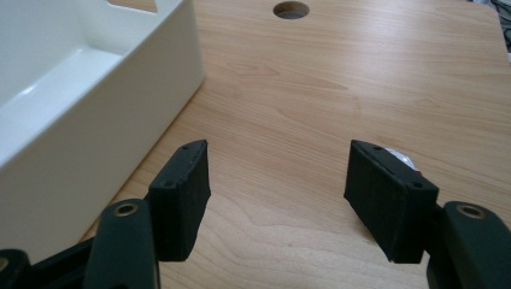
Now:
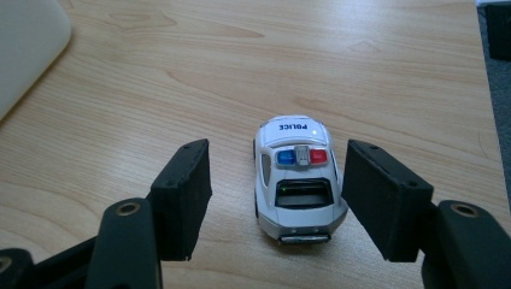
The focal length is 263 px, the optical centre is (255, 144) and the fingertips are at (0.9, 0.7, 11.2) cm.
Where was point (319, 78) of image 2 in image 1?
[394, 123]
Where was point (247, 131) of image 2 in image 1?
[343, 157]
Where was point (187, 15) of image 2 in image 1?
[286, 68]
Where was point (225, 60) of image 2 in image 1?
[321, 104]
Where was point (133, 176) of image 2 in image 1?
[264, 182]
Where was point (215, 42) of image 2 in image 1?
[311, 90]
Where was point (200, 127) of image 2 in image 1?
[309, 151]
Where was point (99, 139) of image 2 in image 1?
[233, 153]
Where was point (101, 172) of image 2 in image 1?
[240, 178]
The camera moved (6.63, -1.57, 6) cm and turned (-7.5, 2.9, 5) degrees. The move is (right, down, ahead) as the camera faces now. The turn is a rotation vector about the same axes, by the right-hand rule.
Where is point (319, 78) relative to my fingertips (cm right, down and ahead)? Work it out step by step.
In image 1: (394, 123)
Lens distortion: small
Corrected for the turn = (394, 123) rotated by (7.5, -2.9, -5) degrees = (376, 77)
Parallax in x = 376 - 319 = 57 px
Pixels from centre = 376 - 255 = 121 px
Depth = (focal length * move right - pixels from centre * move ahead) / parallax = (263 * 6.63 - 121 * 6) / 57 = (1743.69 - 726) / 57 = 1017.69 / 57 = 17.9 cm
Right of the camera = (x - centre x) * depth / focal length = (319 - 255) * 17.9 / 263 = 4.4 cm
Down from the camera = (y - centre y) * depth / focal length = (78 - 144) * 17.9 / 263 = -4.5 cm
From the fingertips = (right, down, depth) - fingertips = (4.4, -4.5, 17.9) - (0.9, 0.7, 11.2) = (3.5, -5.2, 6.7) cm
If I closed now, would that point be between the fingertips? no
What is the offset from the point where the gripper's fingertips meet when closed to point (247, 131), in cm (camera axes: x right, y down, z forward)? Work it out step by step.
In image 1: (343, 157)
Lens distortion: small
Corrected for the turn = (343, 157) rotated by (7.5, -2.9, -5) degrees = (328, 116)
Parallax in x = 328 - 247 = 81 px
Pixels from centre = 328 - 255 = 73 px
Depth = (focal length * move right - pixels from centre * move ahead) / parallax = (263 * 6.63 - 73 * 6) / 81 = (1743.69 - 438) / 81 = 1305.69 / 81 = 16.1 cm
Right of the camera = (x - centre x) * depth / focal length = (247 - 255) * 16.1 / 263 = -0.5 cm
Down from the camera = (y - centre y) * depth / focal length = (131 - 144) * 16.1 / 263 = -0.8 cm
From the fingertips = (right, down, depth) - fingertips = (-0.5, -0.8, 16.1) - (0.9, 0.7, 11.2) = (-1.4, -1.5, 4.9) cm
If I closed now, would that point be between the fingertips? no
